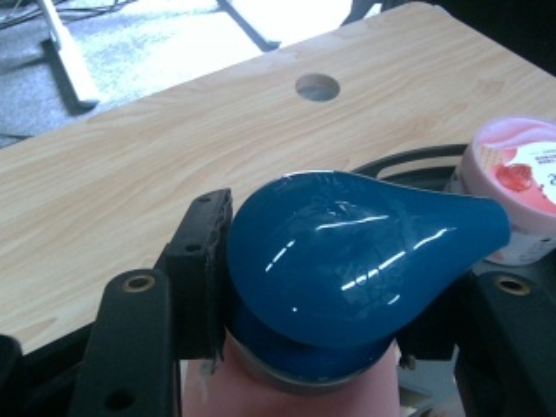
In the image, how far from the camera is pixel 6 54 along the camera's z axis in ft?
4.773

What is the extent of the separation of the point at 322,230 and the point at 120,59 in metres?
1.620

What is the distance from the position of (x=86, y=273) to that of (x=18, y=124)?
4.073 ft

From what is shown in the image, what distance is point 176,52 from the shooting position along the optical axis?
1.482 meters

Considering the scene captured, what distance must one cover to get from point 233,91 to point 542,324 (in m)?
0.393

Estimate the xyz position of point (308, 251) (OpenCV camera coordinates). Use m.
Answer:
(0.006, 0.008, 0.070)

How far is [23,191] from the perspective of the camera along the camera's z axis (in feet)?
1.068

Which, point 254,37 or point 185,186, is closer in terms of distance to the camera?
point 185,186

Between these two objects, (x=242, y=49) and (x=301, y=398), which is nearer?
(x=301, y=398)

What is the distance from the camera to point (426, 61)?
45.5 centimetres

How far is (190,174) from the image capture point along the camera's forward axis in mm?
343

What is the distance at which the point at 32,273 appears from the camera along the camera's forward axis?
282 mm

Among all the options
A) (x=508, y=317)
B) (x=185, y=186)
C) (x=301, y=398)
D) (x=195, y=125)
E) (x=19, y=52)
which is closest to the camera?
(x=508, y=317)

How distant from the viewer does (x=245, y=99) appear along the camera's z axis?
0.405 meters

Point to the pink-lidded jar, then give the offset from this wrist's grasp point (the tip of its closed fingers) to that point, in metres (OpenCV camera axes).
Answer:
(536,185), offset (0.166, -0.023, 0.141)

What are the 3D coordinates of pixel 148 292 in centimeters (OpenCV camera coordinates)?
(-2.4, 1.5, 6.9)

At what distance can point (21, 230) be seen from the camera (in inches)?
11.94
